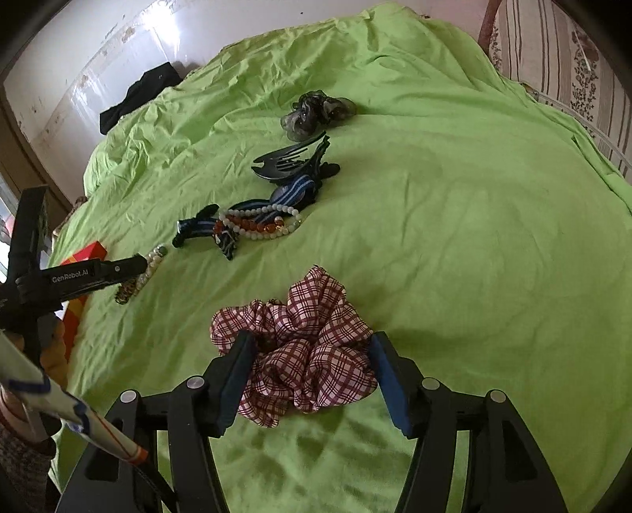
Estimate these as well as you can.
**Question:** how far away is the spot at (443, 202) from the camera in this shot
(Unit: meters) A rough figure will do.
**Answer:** 0.16 m.

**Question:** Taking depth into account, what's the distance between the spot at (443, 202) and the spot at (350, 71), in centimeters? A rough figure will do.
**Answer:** 34 cm.

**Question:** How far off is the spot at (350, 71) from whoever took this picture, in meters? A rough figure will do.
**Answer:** 0.32 m.

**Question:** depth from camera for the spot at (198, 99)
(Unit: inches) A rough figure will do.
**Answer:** 14 in.

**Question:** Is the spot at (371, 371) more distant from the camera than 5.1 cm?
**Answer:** Yes.

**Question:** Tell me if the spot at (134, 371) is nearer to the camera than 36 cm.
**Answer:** Yes.

